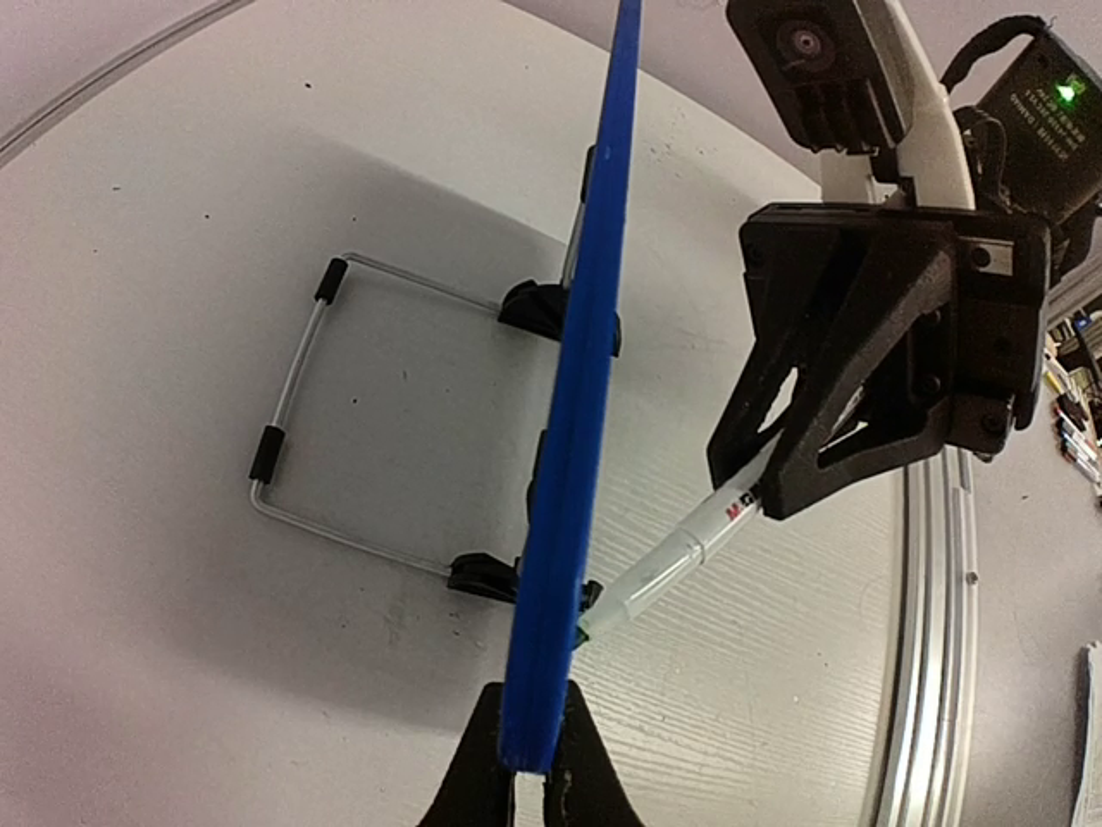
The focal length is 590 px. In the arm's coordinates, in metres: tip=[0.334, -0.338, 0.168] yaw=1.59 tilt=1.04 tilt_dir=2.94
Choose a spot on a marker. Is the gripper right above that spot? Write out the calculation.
Marker: pixel (732, 507)
Spot straight below the gripper: (408, 711)
Error right in the picture ≈ 0.042 m
Error up in the picture ≈ 0.038 m
Picture right, in the arm's axes = (cos(yaw), sin(yaw)) = (cos(1.59), sin(1.59)) = (-0.019, 1.000)
Picture up, in the arm's axes = (-sin(yaw), cos(yaw)) = (-1.000, -0.019)
Move = error right × picture right + error up × picture up = 0.042 × (-0.019, 1.000) + 0.038 × (-1.000, -0.019) = (-0.039, 0.041) m
New position = tip + move = (0.334, -0.338) + (-0.039, 0.041) = (0.295, -0.297) m
Distance to move = √((-0.039)² + 0.041²) = 0.057 m
Lined up (within 0.02 m)? 0.057 ≥ 0.02, so no
